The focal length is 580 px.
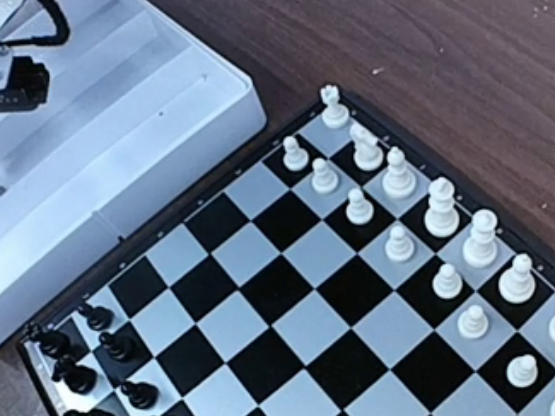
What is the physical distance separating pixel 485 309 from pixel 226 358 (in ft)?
0.471

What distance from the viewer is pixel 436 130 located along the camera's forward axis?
0.377 m

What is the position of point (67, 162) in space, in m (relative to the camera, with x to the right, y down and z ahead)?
(-0.166, -0.037, 0.438)

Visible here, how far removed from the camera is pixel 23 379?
35.6 centimetres

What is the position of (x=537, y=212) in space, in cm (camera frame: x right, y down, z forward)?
(15.7, 0.1, 32.9)

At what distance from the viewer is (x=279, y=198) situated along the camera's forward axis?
359mm

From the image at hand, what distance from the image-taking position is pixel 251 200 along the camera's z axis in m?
0.364

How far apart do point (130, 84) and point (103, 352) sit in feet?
0.784

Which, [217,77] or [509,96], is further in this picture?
[217,77]

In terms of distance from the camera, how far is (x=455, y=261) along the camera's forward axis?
0.308 metres

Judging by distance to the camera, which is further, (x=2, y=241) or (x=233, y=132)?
(x=2, y=241)

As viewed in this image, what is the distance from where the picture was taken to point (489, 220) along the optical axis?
0.276 metres

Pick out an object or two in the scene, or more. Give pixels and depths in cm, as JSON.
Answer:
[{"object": "board", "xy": [354, 338], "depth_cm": 30.1}]

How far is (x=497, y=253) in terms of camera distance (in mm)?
304

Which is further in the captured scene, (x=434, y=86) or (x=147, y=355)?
(x=434, y=86)

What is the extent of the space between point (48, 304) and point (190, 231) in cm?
11.8

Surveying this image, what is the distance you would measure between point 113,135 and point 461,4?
11.73 inches

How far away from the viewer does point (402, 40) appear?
428 mm
